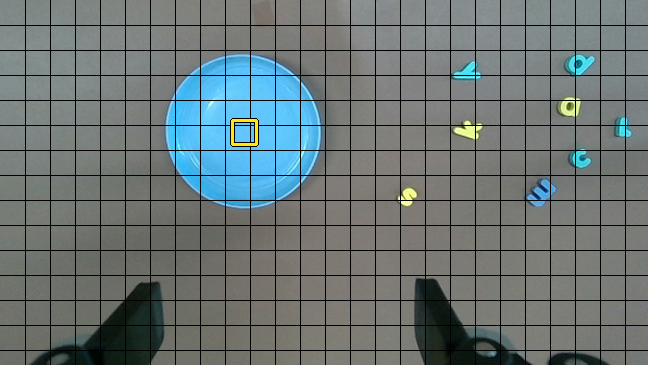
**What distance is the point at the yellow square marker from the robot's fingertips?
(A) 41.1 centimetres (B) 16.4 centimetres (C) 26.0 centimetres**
(A) 41.1 centimetres

